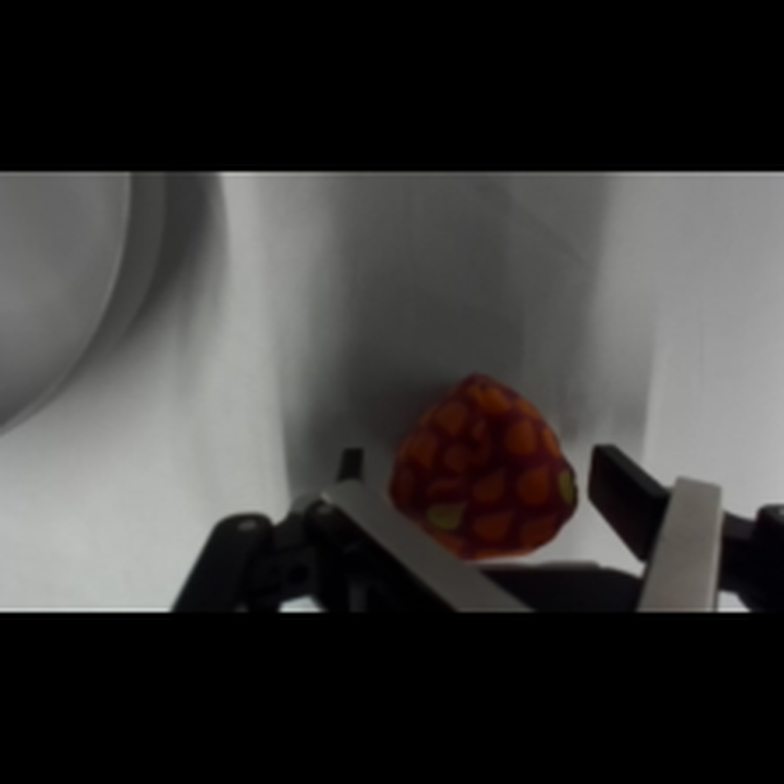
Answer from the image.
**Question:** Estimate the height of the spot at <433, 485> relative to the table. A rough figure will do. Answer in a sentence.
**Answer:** Measured up from the table, the spot at <433, 485> is at 2 inches.

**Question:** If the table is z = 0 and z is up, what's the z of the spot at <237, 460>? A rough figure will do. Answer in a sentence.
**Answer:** The spot at <237, 460> is 0 inches above the table.

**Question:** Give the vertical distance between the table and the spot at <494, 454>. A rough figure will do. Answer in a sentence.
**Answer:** Relative to the table, the height of the spot at <494, 454> is 2 inches.

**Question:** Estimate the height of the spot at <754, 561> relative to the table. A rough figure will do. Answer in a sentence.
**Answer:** The spot at <754, 561> is 3 inches above the table.

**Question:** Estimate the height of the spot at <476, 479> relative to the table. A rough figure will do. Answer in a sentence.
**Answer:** Measured up from the table, the spot at <476, 479> is at 2 inches.

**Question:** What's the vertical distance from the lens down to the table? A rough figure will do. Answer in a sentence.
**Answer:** The camera is 7 inches above the table.

